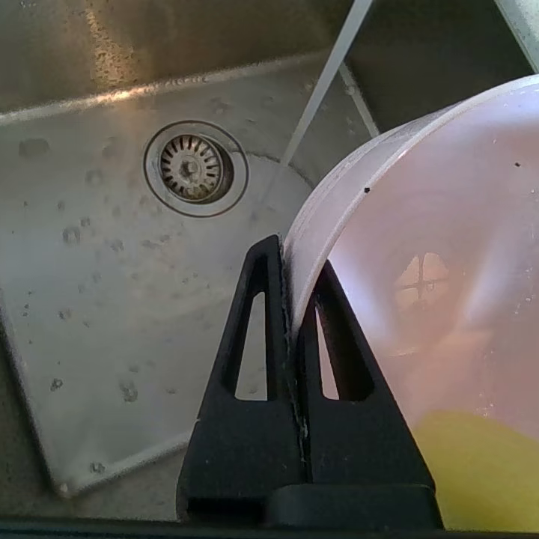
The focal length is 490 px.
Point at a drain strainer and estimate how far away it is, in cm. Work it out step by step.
Location: (195, 159)
Endpoints: (144, 168), (246, 168)
Span in pixels = 246 - 144 = 102 px
Real span ≈ 11.5 cm
Distance = focal length × real span / span in pixels = 490 × 11.5 / 102 = 55.2 cm
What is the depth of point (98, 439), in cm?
44.6
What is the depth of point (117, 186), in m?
0.51
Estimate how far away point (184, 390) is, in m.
0.48
